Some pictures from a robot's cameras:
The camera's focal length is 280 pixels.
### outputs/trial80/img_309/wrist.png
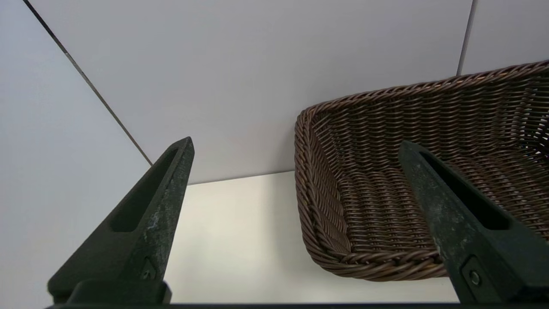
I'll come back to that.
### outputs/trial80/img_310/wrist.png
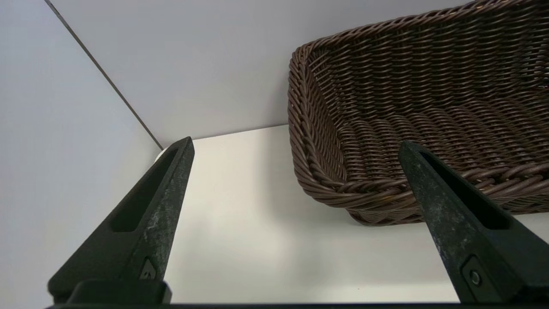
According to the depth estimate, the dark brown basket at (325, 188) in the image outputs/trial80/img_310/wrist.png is 17.2 cm from the camera.
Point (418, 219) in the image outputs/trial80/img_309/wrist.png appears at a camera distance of 29.3 cm.
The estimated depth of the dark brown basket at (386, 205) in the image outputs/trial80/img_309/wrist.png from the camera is 31.4 cm.
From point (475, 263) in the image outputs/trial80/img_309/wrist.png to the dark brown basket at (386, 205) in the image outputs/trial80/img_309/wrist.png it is 25.5 cm.
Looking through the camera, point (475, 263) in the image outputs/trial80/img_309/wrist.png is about 7.2 cm away.
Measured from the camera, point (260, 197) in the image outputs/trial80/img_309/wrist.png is 38.8 cm away.
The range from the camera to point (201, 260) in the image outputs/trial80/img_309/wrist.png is 33.9 cm.
